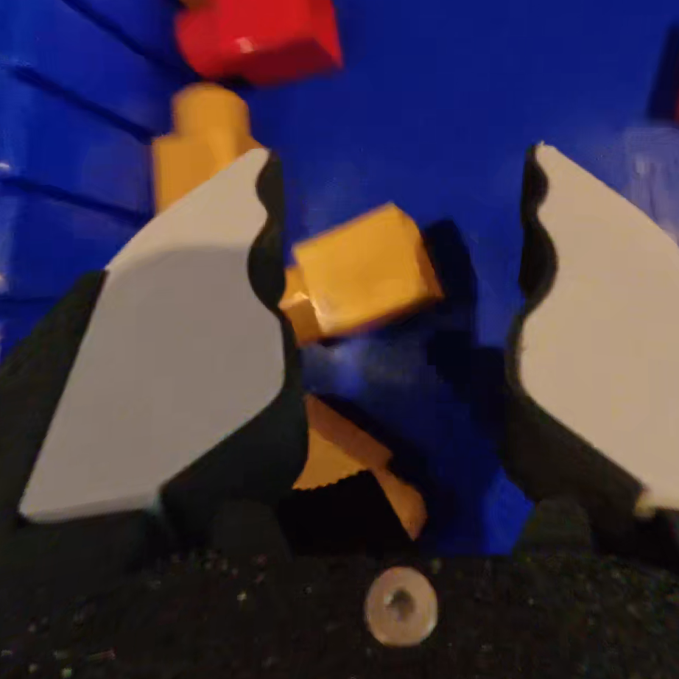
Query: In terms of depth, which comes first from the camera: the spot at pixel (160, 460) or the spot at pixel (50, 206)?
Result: spot at pixel (160, 460)
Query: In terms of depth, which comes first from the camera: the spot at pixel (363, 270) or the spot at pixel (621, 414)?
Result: spot at pixel (621, 414)
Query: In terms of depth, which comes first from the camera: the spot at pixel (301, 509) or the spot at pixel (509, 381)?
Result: spot at pixel (509, 381)
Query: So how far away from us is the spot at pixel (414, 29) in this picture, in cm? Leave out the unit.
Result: 21.8
